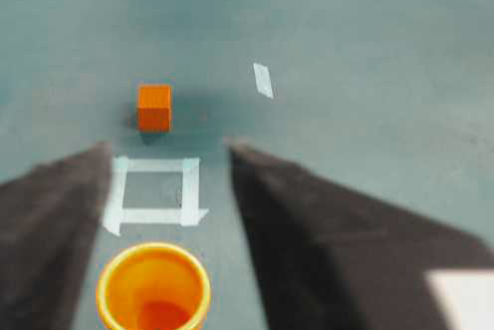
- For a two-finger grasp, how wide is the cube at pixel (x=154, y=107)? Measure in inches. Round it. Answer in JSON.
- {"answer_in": 1}
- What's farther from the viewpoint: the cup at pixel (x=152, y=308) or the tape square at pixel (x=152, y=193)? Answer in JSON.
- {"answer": "tape square"}
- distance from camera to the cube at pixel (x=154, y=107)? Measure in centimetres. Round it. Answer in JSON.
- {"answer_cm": 47}
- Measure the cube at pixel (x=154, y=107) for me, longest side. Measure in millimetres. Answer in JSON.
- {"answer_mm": 37}
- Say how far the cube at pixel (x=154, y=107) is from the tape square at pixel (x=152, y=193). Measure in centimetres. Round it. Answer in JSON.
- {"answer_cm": 7}
